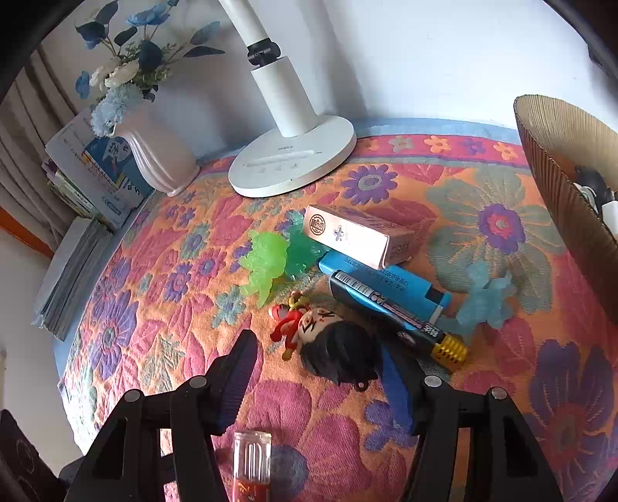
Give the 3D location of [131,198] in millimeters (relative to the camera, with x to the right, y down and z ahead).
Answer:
(-418, -174, 414)

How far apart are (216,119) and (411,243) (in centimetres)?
41.2

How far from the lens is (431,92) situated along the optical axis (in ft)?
0.685

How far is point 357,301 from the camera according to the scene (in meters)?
0.119

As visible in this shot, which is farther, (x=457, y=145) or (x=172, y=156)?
(x=172, y=156)

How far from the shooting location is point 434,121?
0.224 m

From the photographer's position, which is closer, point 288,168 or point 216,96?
point 288,168

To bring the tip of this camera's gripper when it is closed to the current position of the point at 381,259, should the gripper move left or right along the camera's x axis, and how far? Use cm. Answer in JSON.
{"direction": "right", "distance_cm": 3.3}

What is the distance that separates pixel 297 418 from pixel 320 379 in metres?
0.026

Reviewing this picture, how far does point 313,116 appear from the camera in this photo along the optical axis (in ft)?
0.795

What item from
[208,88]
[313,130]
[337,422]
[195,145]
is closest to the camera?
[337,422]

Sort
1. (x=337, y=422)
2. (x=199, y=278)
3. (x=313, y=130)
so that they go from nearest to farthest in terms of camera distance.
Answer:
(x=337, y=422) < (x=199, y=278) < (x=313, y=130)

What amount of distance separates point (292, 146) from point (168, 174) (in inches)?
8.21

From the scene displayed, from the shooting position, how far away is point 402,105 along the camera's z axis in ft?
0.799

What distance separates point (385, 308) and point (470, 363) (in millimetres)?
56

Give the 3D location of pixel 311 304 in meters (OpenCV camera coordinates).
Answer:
(0.000, 0.019, 0.147)

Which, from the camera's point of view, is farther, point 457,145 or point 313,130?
point 313,130

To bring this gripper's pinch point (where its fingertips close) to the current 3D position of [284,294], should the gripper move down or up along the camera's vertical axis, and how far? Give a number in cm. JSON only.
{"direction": "up", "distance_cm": 2.3}

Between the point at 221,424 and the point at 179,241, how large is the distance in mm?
232

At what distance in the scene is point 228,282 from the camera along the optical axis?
18.1 cm

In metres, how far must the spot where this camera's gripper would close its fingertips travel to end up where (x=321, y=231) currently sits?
0.061

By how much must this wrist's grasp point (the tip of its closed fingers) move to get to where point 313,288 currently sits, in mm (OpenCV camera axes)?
(0, -27, 23)

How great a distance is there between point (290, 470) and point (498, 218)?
8.23 inches

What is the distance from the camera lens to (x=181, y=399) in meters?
0.063

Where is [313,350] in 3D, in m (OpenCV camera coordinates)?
(0.001, 0.035, 0.106)

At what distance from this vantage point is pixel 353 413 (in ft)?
0.343

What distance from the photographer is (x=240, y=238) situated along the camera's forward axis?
204 mm
